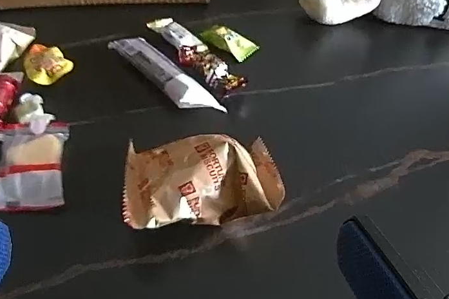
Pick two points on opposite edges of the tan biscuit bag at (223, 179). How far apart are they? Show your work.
True size ≈ 7.9 cm
Edge pixels: (123, 184), (280, 177)
Size in the image = √((280 - 123)² + (184 - 177)²) = 157 px
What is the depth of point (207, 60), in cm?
29.4
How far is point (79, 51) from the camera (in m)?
0.334
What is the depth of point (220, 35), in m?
0.330
